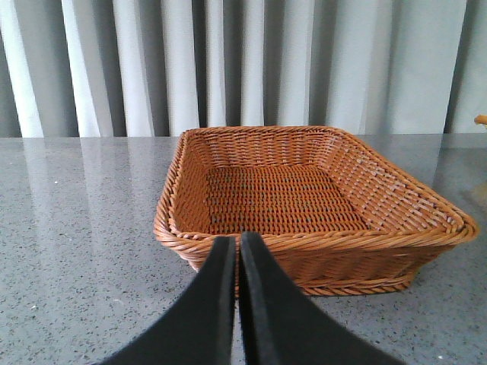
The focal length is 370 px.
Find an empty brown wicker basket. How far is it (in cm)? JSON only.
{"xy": [319, 246], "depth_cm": 25.6}
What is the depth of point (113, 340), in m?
0.266
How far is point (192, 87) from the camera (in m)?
0.752
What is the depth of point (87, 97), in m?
0.732
